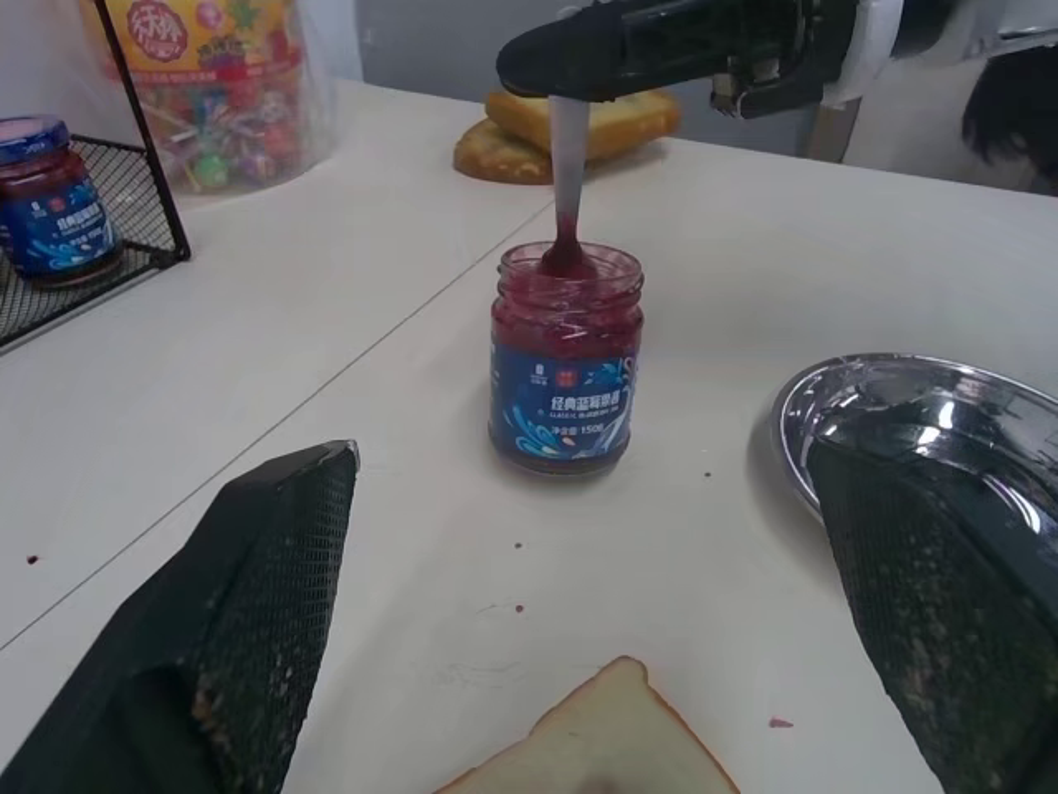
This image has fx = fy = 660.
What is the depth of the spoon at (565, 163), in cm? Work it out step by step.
Actual size ≈ 5.8 cm
Edges: (565, 98), (565, 277)
Size in the image = 277 − 98 = 179 px
Depth = focal length × actual size / size in the image = 660 × 5.8 / 179 = 21.4 cm
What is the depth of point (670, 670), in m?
0.199
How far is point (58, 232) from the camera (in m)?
0.350
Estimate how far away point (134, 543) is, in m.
0.235
